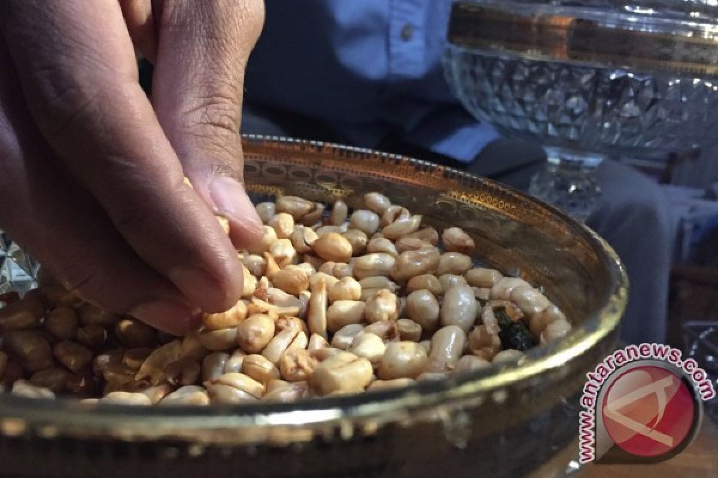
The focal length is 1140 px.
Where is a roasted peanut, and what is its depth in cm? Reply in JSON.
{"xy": [341, 374], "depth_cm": 24.7}
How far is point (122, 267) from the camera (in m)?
0.267
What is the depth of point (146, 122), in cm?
25.2
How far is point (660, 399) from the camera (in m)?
0.273
